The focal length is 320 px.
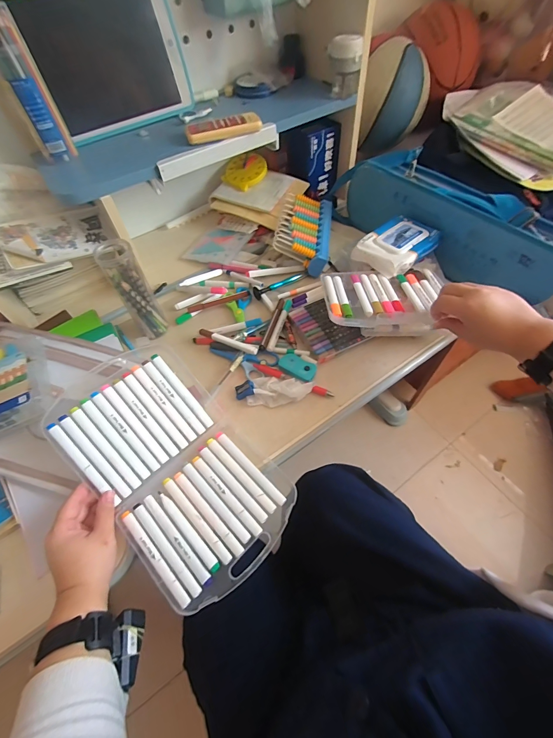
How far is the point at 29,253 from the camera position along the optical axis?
0.528 meters

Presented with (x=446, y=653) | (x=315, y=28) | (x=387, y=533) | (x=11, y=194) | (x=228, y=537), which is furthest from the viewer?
(x=315, y=28)

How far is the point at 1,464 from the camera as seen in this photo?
0.457 metres

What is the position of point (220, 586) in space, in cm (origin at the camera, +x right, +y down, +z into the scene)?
(-7.0, 27.0, 40.5)

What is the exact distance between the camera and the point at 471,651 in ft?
0.707

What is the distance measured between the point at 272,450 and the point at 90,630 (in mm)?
279

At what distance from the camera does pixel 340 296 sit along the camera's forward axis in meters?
0.533

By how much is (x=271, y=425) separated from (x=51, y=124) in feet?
1.904

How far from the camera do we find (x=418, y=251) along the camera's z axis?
0.568m

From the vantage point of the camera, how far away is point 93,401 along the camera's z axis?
45.5 cm

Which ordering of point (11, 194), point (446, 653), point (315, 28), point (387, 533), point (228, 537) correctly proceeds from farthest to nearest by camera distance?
point (315, 28) > point (11, 194) > point (387, 533) > point (228, 537) > point (446, 653)

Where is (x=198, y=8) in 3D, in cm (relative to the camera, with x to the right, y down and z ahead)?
(-14.1, -65.3, 58.7)

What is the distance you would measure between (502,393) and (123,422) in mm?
1214

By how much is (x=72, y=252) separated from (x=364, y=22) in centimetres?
65.2

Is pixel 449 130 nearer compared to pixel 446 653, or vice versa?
pixel 446 653

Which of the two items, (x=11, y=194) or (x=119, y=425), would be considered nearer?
(x=119, y=425)

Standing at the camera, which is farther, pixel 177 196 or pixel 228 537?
pixel 177 196

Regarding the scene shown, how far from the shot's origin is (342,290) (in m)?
0.546

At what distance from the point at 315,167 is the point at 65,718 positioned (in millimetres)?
946

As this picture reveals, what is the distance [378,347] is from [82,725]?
1.838ft

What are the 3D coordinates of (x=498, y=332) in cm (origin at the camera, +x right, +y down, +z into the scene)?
(27.0, -4.4, 39.5)

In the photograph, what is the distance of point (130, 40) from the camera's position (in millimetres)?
559

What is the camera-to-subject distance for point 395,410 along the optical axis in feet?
3.468
